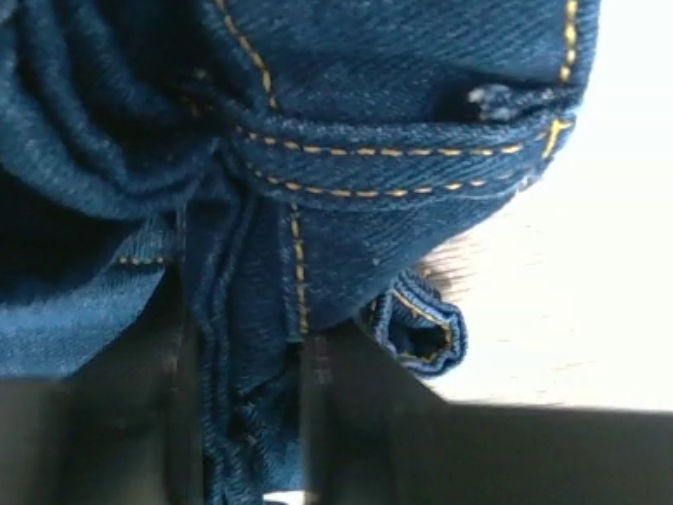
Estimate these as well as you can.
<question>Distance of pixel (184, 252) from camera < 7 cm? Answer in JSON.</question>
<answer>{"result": false}</answer>
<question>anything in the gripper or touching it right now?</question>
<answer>bunched-up blue denim</answer>
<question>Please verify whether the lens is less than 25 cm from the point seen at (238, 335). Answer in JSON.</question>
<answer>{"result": true}</answer>
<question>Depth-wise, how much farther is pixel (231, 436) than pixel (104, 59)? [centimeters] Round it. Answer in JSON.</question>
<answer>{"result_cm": 2}</answer>
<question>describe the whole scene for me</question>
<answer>Folded blue denim with yellow-orange stitching fills most of the view, with a small rolled end sticking out at the lower right. A bright, pale surface shows on the right. Blurry dark gripper fingers come in along the bottom, with the fabric running between them.</answer>
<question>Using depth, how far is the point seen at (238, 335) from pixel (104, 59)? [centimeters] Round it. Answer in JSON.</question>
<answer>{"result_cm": 5}</answer>
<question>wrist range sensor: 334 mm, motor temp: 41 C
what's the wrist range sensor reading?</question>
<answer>The wrist range sensor reads 334 mm.</answer>
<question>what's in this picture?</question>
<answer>A close-up of crumpled dark blue denim with yellow-orange stitching, on a pale surface, with dark gripper fingers at the bottom edge.</answer>
